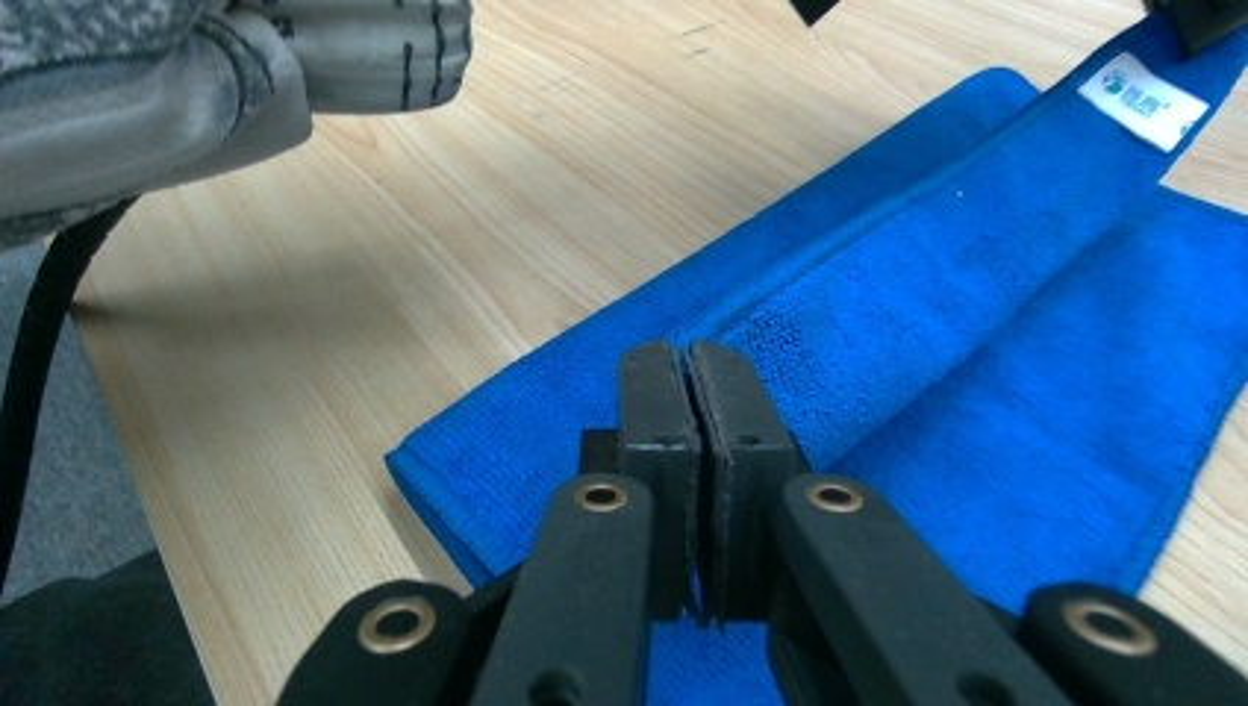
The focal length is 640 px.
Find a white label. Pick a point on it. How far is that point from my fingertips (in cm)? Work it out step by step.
Where the fingertips would meet: pixel (673, 389), depth: about 11.2 cm
White label: pixel (1143, 98), depth: about 21.2 cm
Forward = object depth - fingertip depth = 21.2 - 11.2 = 10.0 cm
Right of the fingertips: about 16.5 cm
Down from the fingertips: about -9.1 cm
Total distance = sqrt(forward^2 + right^2 + down^2) = sqrt(10.0^2 + 16.5^2 + (-9.1)^2) = 21.3 cm
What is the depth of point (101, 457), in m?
0.90
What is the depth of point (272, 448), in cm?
18.8
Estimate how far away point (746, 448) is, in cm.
7.5
